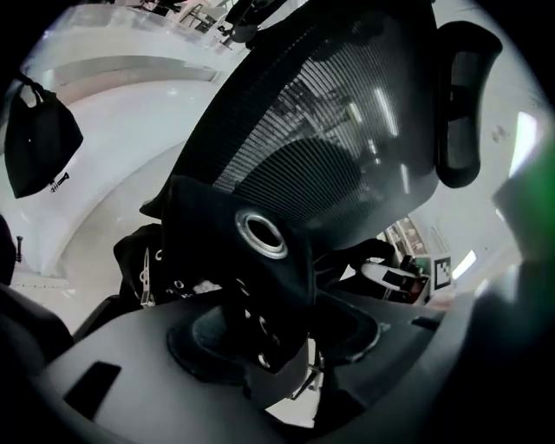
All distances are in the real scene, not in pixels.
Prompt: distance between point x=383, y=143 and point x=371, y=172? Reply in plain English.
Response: approx 1.8 inches

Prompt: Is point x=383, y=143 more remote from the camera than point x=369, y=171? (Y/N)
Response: N

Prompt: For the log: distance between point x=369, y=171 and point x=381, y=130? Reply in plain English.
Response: Close to 2.3 inches.

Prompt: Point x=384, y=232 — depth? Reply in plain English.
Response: I'd say 148.0 inches.

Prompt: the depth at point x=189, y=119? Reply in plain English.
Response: Roughly 26.0 inches.

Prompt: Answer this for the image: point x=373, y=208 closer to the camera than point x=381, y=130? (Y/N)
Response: N

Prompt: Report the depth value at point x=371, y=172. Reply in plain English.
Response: Close to 6.4 inches.

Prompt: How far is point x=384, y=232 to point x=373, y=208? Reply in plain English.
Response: The distance is about 196.4 inches.

